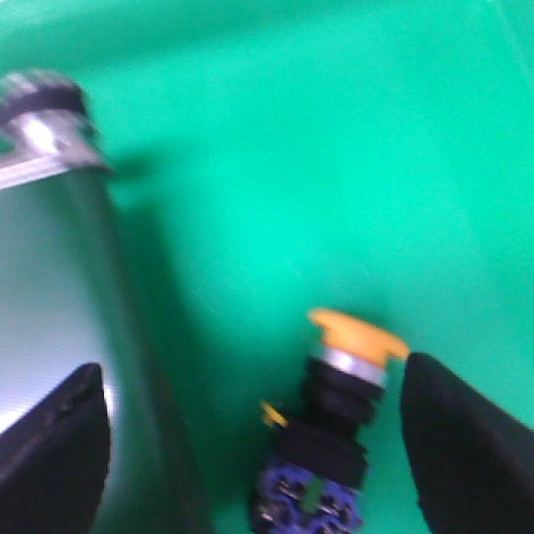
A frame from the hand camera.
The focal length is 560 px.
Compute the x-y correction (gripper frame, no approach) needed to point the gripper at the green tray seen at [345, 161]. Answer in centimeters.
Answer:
3.7 right, 2.2 up
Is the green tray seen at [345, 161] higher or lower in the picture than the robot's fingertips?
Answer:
higher
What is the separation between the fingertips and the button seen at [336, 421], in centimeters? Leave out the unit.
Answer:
8.4
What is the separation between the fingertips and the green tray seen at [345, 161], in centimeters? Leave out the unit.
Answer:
15.0
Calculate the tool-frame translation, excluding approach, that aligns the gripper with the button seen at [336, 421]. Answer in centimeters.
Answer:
2.6 right, 5.1 down
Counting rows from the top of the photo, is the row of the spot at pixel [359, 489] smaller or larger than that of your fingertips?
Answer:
larger
